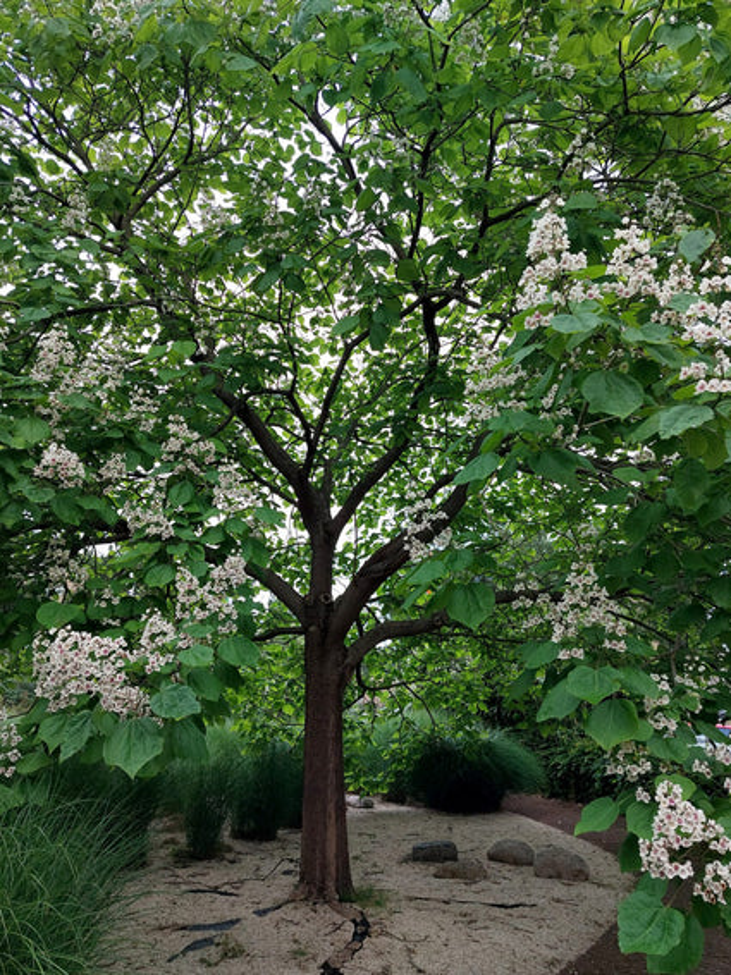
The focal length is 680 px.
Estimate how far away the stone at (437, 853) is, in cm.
566.0
